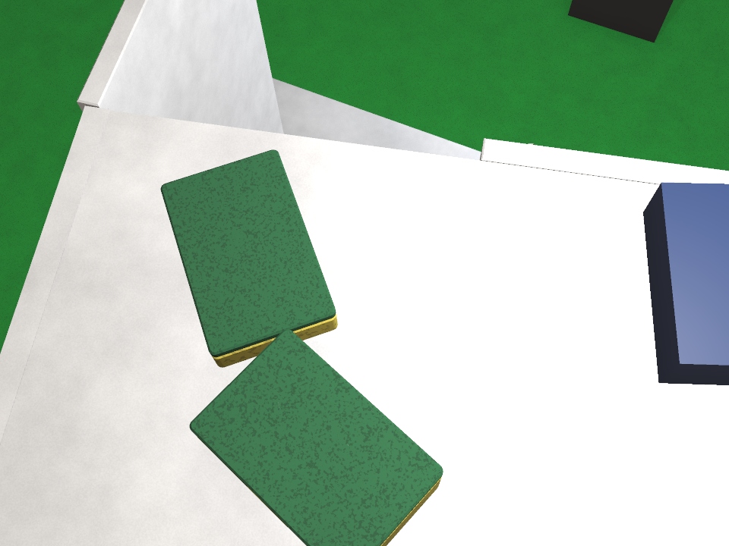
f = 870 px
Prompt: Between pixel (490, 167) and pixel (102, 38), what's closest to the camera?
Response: Looks like pixel (490, 167).

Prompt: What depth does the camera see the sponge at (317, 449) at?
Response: The depth is 38cm.

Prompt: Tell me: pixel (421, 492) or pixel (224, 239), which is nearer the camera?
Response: Pixel (421, 492) is nearer the lens.

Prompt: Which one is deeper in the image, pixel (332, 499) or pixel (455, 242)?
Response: pixel (455, 242)

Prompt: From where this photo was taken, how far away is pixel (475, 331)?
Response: It's about 44cm away.

